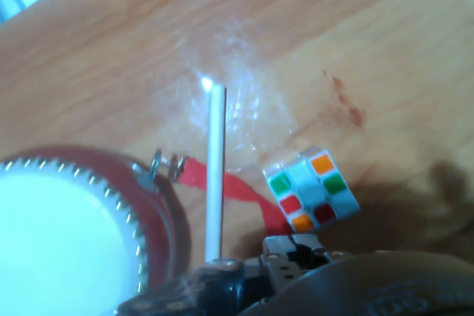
<question>Which way, right or left, would the drumstick at [214, 205] travel in the picture if someone kicked it straight at the small multicoloured cube at [314, 196]?</question>
<answer>right</answer>
<question>If the small multicoloured cube at [314, 196] tows the drumstick at [214, 205] behind it, which way is the pair heading in the image, left or right?</question>
<answer>right</answer>
